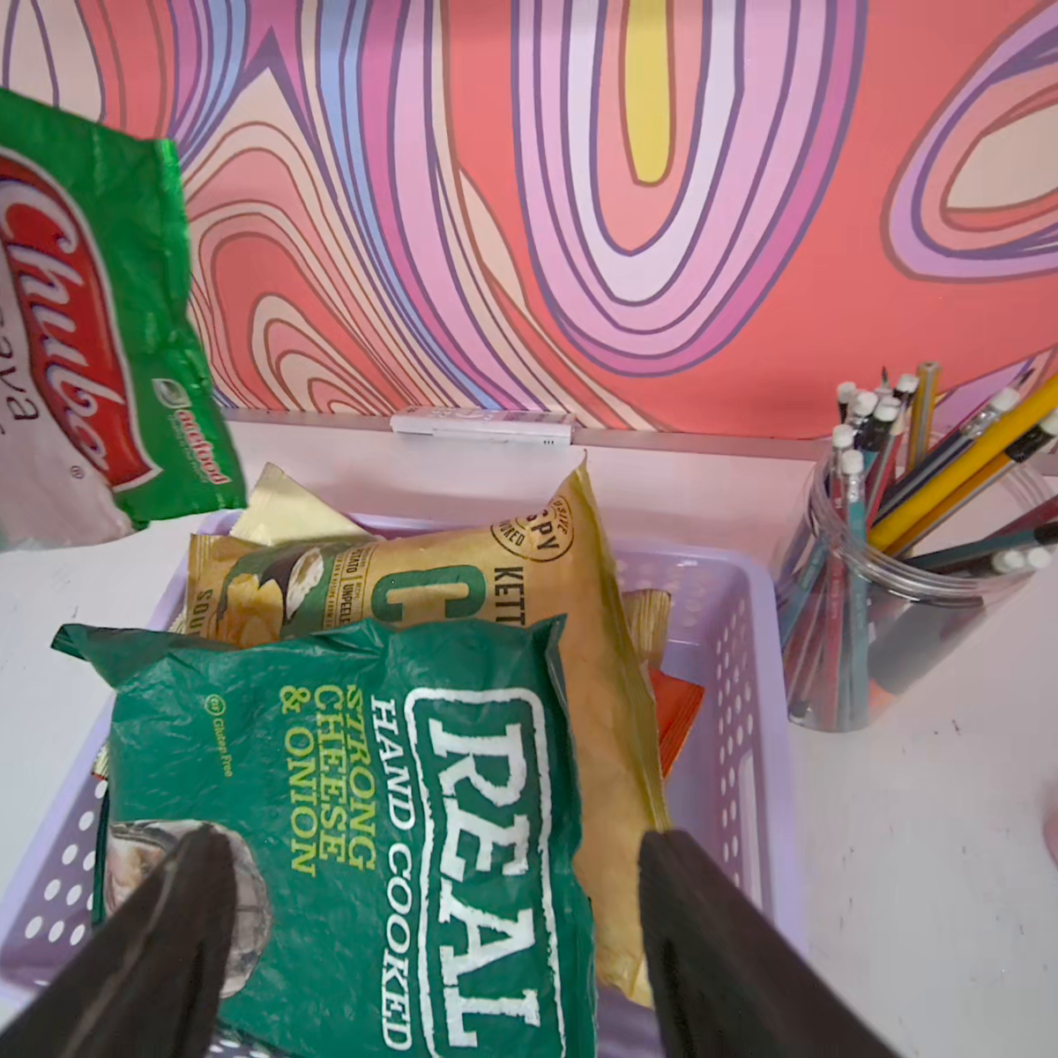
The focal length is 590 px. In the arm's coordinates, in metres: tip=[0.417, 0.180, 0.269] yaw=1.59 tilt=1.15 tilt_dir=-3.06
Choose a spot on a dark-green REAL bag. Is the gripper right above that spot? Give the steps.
Dark-green REAL bag: pixel (361, 787)
Going straight down, the gripper lands at: (508, 964)
Error right in the image ≈ -0.051 m
Error up in the image ≈ 0.050 m
Image right, in the arm's axes = (cos(yaw), sin(yaw)) = (cos(1.59), sin(1.59)) = (-0.019, 1.000)
Image up, in the arm's axes = (-sin(yaw), cos(yaw)) = (-1.000, -0.019)
Move = error right × image right + error up × image up = -0.051 × (-0.019, 1.000) + 0.050 × (-1.000, -0.019) = (-0.049, -0.052) m
Target = tip + move = (0.417, 0.180) + (-0.049, -0.052) = (0.368, 0.128) m
Length of the move = √((-0.049)² + (-0.052)²) = 0.071 m
Lined up (within 0.02 m)? 0.071 ≥ 0.02, so no
